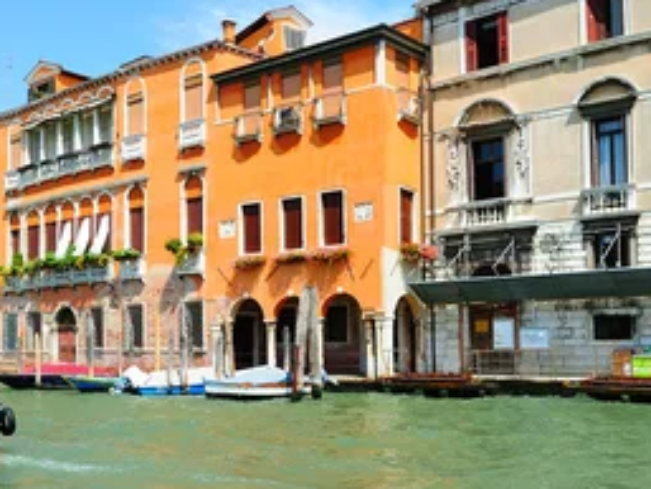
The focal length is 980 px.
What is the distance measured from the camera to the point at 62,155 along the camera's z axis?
3346cm

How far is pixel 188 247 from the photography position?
2885cm

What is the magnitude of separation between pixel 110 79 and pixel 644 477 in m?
24.8

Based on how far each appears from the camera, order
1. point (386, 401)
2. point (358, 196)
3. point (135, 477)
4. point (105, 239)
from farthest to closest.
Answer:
point (105, 239), point (358, 196), point (386, 401), point (135, 477)

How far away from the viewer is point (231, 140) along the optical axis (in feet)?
92.8

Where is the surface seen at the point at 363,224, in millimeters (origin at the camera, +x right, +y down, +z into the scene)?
(923, -490, 25047)

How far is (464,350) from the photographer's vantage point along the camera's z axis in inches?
962

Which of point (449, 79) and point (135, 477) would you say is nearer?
point (135, 477)

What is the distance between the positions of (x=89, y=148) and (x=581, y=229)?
16929 mm

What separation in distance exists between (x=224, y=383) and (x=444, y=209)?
722 centimetres

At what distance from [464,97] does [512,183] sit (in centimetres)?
272

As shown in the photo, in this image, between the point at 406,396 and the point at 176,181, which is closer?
the point at 406,396

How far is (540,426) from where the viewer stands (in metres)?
15.9

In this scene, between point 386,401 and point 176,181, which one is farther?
point 176,181

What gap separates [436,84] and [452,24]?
5.12 ft

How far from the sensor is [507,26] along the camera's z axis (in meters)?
24.7

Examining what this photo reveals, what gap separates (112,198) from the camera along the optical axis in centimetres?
3152

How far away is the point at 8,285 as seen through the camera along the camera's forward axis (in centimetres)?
3528

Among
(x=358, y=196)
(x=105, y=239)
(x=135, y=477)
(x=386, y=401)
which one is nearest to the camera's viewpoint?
(x=135, y=477)

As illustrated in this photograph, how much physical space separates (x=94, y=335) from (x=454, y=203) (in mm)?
13474

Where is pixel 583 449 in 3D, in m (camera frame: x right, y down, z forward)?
(3.38, 2.72, 13.15)

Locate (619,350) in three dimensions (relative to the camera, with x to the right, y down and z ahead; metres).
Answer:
(6.32, 2.34, 21.87)

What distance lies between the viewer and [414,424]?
54.4 feet
